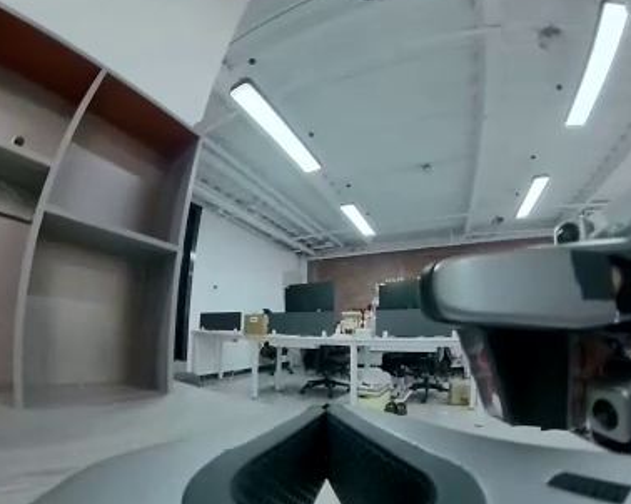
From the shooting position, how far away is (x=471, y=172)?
2.95 metres

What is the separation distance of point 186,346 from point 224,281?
1.09 m

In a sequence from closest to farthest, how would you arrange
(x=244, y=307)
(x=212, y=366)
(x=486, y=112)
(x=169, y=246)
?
(x=169, y=246) → (x=486, y=112) → (x=212, y=366) → (x=244, y=307)

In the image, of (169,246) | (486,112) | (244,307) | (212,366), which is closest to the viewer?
(169,246)

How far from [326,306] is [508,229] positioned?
3949 millimetres

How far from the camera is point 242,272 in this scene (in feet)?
12.90

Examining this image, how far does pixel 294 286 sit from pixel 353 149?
5.335 feet

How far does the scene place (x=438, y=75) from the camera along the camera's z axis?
1.78 metres

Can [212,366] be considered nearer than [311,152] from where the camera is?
No

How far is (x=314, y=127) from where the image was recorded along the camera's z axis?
244.1cm

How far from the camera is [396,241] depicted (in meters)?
4.64

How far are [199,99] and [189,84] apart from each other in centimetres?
5.8

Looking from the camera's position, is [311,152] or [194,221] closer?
[311,152]

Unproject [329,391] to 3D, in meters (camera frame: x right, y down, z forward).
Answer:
(0.157, 1.611, 2.626)

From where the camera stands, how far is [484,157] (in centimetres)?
239.8

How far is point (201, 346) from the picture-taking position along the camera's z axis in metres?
2.99

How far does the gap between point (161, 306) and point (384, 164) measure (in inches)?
117.34

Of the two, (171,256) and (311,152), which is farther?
(311,152)

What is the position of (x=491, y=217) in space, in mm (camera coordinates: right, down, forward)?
(2973, -675, 3791)

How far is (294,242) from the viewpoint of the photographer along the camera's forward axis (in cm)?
465.0

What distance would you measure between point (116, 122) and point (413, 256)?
4603 mm

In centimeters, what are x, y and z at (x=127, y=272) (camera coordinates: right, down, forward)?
(-39.6, 3.1, 46.6)

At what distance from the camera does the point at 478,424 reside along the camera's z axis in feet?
4.82
